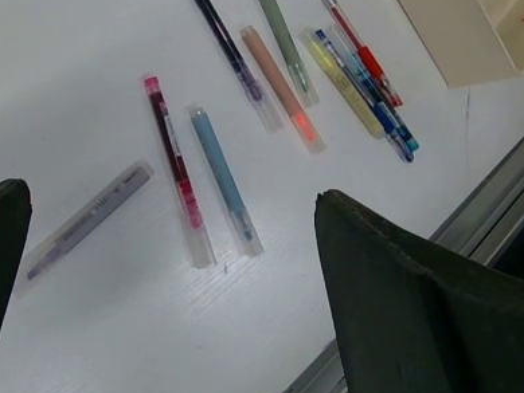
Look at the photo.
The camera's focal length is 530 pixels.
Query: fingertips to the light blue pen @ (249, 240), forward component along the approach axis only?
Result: 112 millimetres
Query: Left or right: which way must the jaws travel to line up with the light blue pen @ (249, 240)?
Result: Right
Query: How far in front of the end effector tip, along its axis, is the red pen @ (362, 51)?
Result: 273 millimetres
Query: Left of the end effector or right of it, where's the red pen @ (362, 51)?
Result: Right
